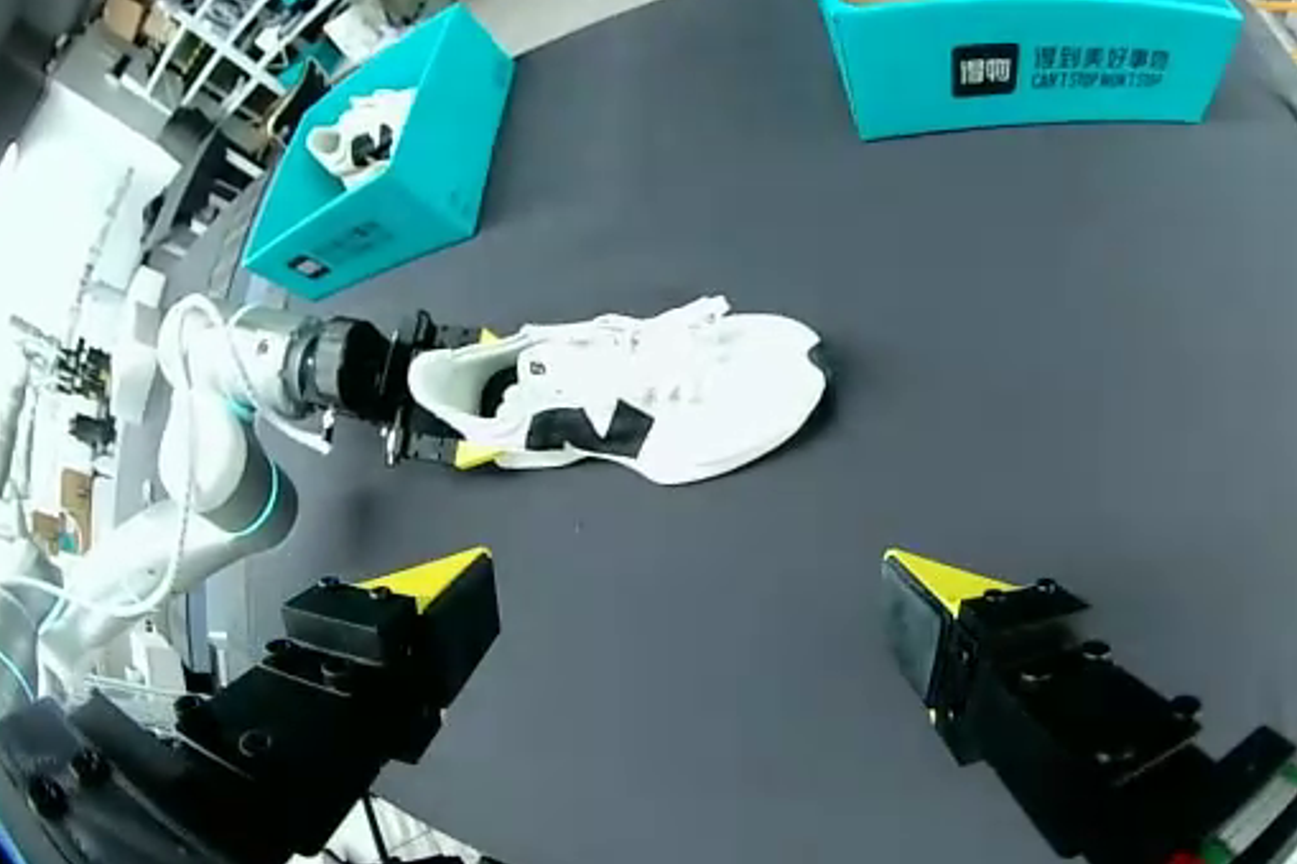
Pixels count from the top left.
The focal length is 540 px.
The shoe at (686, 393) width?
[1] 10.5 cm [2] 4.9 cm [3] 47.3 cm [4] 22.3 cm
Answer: 1
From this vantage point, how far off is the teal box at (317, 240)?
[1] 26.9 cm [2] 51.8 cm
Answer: 2
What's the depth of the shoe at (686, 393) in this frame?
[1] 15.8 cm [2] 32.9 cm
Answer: 2
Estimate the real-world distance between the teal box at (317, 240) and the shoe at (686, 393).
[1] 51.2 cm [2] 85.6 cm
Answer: 1
